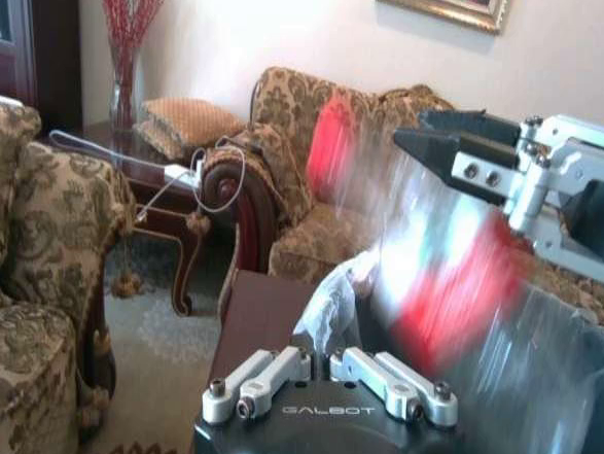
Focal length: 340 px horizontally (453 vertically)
Does the gap between the lens and the point at column 467, row 6 exceed 0.9 m? True or false? -> true
At what distance from the camera does the point at column 79, row 238 appear? -> 0.89 m
I need the actual distance from the point at column 79, row 238 to the point at column 467, row 6, not the on-screen one. -> 2.34 m
